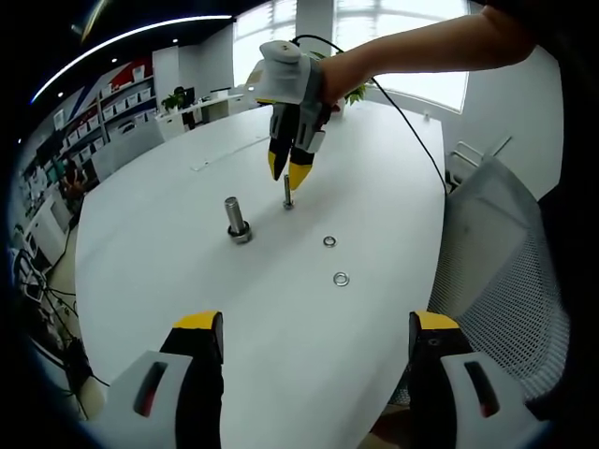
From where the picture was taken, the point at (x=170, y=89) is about 2455 millimetres away.
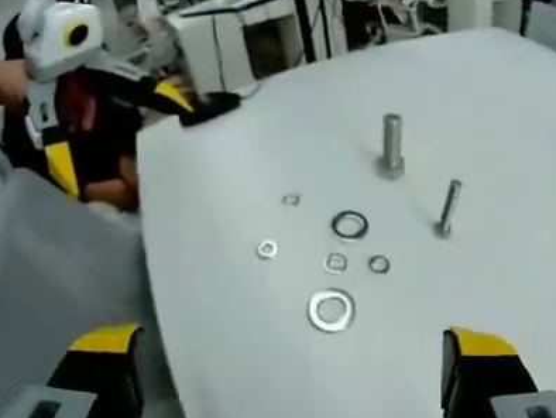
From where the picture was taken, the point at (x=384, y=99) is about 419 millimetres away.
